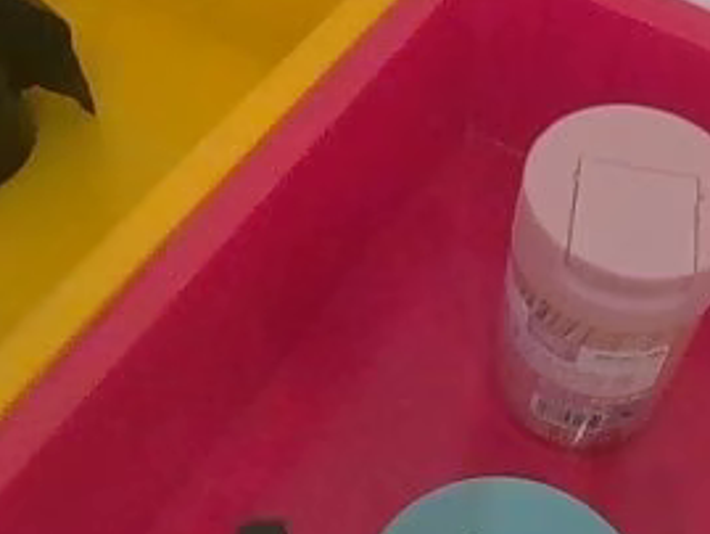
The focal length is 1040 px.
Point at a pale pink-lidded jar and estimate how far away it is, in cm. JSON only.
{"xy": [634, 196], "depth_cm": 22.3}
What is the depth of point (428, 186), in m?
0.32
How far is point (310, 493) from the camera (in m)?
0.27
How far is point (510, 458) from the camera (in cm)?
27.6
